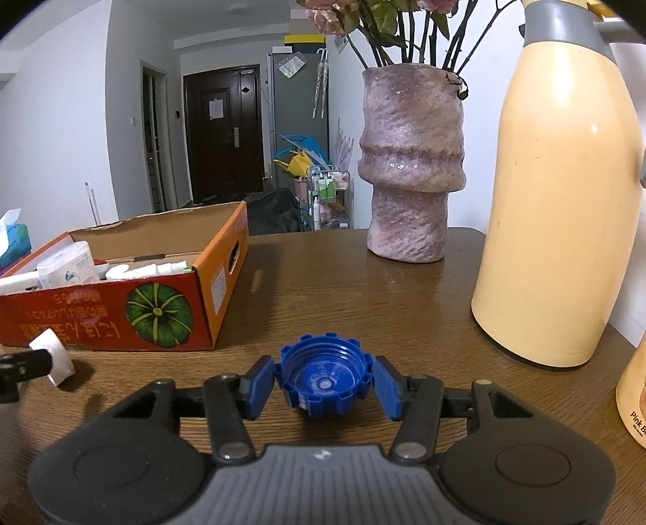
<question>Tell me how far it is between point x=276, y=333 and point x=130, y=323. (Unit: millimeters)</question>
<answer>124 millimeters</answer>
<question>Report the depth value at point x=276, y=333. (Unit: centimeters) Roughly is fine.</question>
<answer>25 centimeters</answer>
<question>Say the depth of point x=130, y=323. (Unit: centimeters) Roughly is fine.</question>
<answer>20 centimeters</answer>
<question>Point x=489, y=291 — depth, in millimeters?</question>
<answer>227 millimeters</answer>
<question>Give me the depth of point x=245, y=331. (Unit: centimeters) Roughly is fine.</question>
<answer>25 centimeters</answer>
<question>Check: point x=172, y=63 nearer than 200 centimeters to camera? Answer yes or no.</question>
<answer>no</answer>
